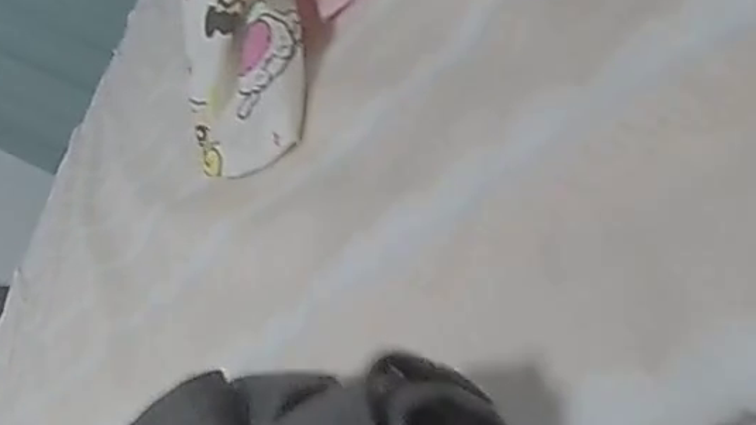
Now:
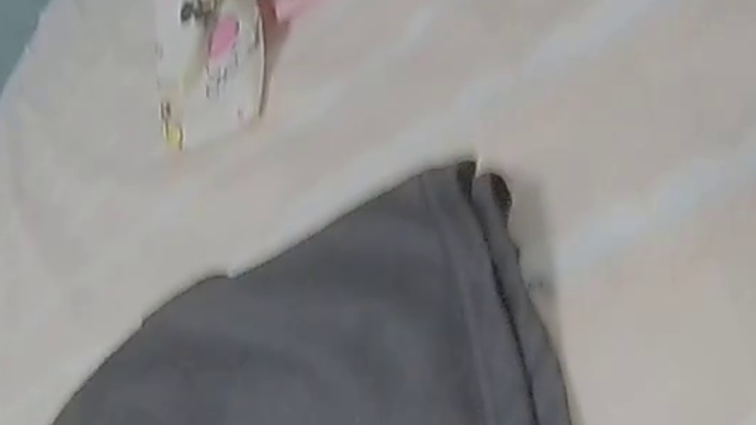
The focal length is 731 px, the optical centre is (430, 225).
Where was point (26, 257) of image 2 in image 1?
[89, 288]
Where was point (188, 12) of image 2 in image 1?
[213, 21]
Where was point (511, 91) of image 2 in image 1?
[587, 119]
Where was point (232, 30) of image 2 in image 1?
[264, 38]
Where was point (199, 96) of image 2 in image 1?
[232, 119]
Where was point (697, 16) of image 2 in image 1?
out of view
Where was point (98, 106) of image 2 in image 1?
[159, 119]
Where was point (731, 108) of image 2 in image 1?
out of view
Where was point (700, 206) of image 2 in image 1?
out of view
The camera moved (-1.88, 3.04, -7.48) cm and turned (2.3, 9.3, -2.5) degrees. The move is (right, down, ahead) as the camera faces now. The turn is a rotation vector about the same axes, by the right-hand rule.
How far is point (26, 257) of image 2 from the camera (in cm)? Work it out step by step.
Match in image 1: (89, 288)
Lens distortion: too large to triangulate
Depth: about 58.1 cm
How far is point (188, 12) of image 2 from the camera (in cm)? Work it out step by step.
Match in image 1: (213, 21)
Lens distortion: too large to triangulate
Depth: about 41.4 cm
